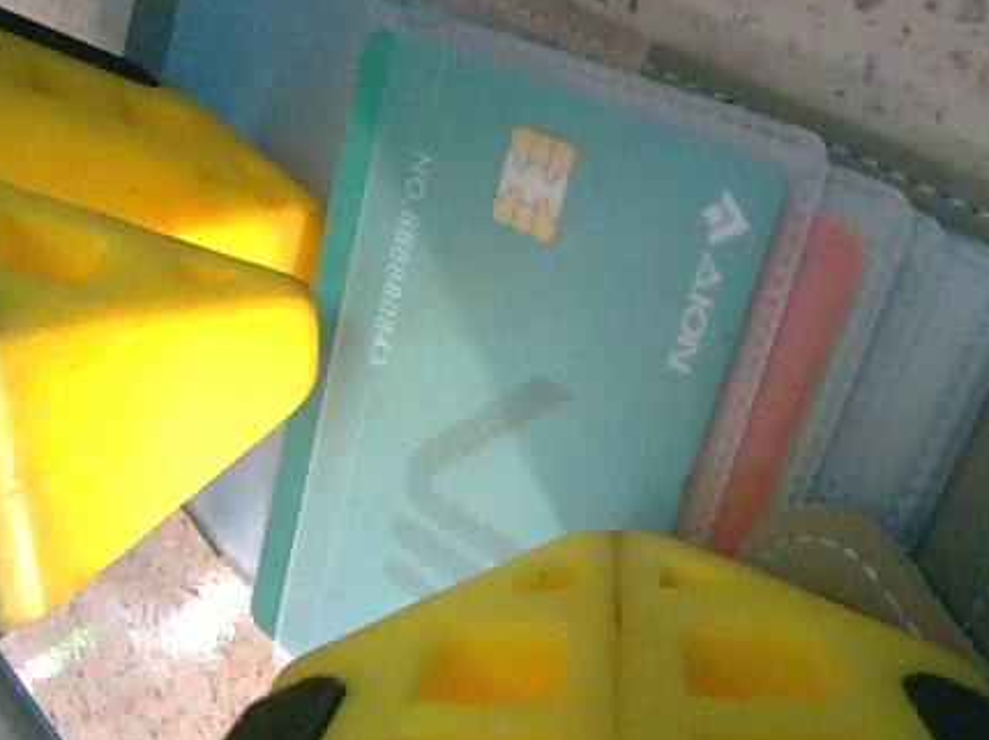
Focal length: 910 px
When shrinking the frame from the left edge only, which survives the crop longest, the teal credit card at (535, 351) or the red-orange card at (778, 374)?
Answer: the red-orange card
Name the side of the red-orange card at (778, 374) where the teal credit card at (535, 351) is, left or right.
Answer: left
